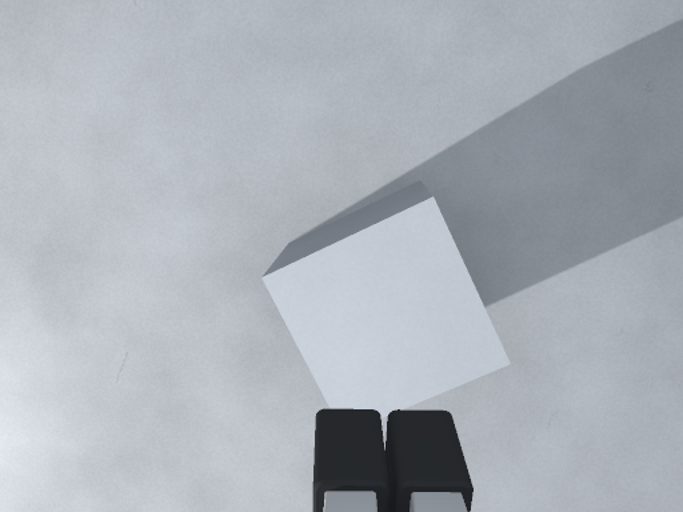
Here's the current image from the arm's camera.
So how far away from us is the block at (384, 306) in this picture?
Maybe 145 millimeters.

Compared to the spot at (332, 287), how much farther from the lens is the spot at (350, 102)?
Roughly 35 millimeters farther from the camera.

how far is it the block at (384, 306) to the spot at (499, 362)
Close to 31 millimeters.

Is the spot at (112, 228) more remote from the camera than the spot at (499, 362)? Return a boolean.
True

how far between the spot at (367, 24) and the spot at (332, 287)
81 millimeters

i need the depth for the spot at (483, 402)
Maybe 196 millimeters.

